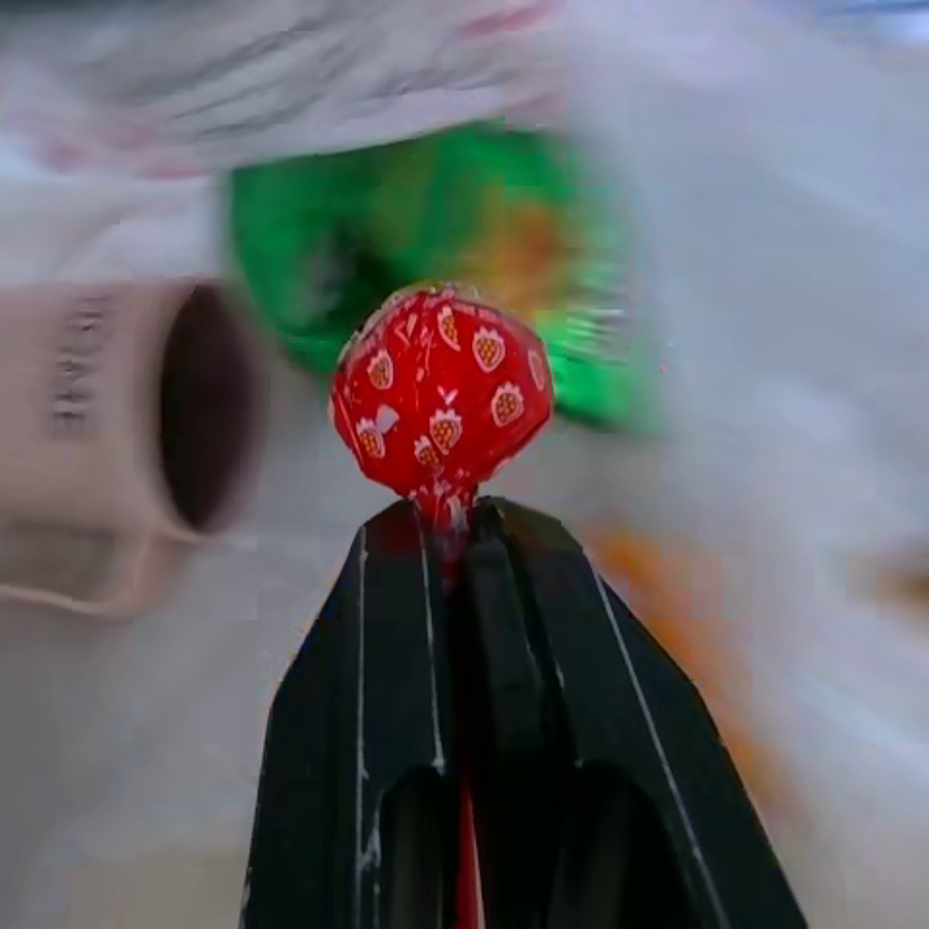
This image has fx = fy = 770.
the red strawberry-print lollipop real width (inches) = 1.0
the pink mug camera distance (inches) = 7.9
